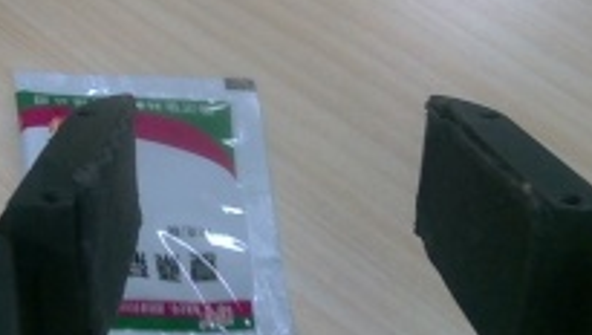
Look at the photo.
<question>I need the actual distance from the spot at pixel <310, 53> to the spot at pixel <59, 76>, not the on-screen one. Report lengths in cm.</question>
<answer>About 7.8 cm.</answer>
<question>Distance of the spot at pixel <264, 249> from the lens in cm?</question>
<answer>About 16.6 cm.</answer>
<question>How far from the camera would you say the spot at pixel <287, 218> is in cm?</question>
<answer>About 17.3 cm.</answer>
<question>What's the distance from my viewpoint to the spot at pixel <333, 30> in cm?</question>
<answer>About 20.6 cm.</answer>
